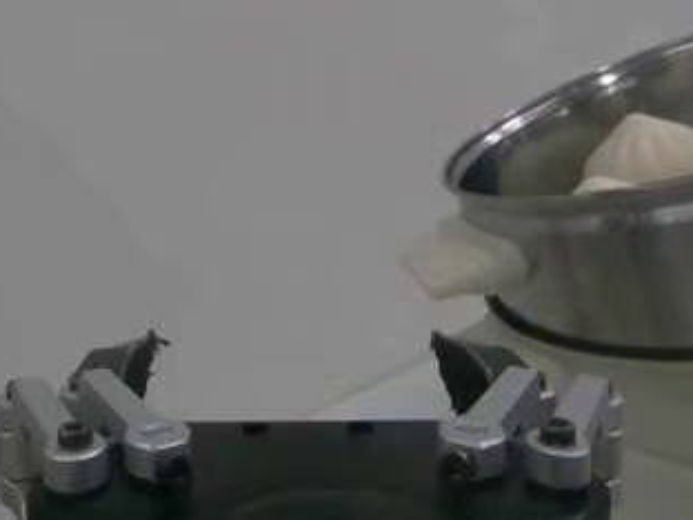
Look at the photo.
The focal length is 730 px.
The estimated width of the white handle is 1.7 inches.
The z-distance from the camera to the white handle is 13.8 inches.
